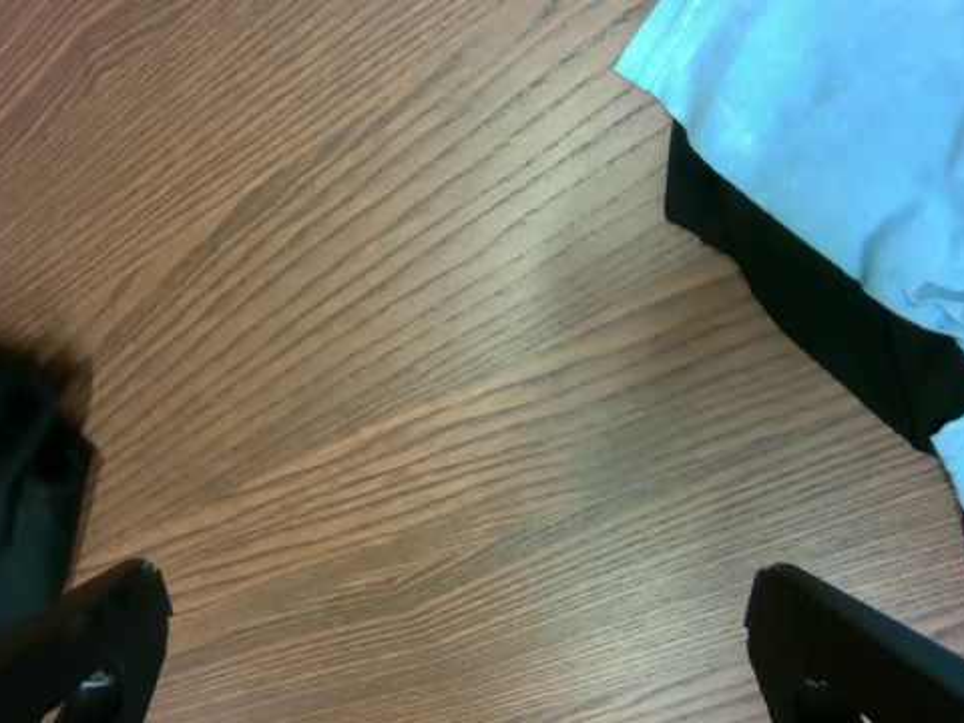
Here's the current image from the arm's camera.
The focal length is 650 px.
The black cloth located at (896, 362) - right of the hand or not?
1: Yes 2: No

1

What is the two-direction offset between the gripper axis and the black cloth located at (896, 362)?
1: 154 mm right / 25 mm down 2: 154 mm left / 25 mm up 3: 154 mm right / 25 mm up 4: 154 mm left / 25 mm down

1

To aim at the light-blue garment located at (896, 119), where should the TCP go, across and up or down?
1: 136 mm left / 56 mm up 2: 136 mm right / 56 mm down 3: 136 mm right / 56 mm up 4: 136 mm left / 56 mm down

3

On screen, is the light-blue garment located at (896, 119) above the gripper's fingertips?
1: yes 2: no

1

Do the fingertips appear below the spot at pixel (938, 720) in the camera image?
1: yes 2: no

2

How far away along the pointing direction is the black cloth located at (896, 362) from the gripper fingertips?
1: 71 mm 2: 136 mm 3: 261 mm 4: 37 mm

2

